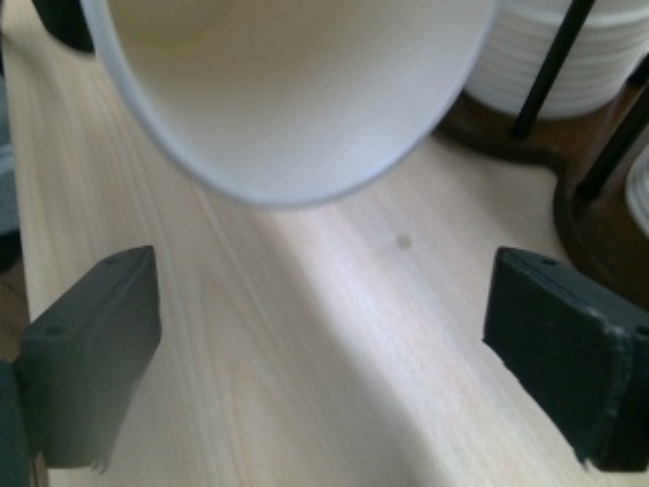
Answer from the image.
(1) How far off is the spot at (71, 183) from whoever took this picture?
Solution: 0.207 meters
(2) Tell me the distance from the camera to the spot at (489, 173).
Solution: 0.200 meters
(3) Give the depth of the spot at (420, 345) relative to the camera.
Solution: 0.158 meters
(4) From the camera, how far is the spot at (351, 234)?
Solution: 0.185 meters
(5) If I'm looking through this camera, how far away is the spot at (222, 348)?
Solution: 0.159 meters
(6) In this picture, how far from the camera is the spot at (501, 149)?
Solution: 0.198 meters
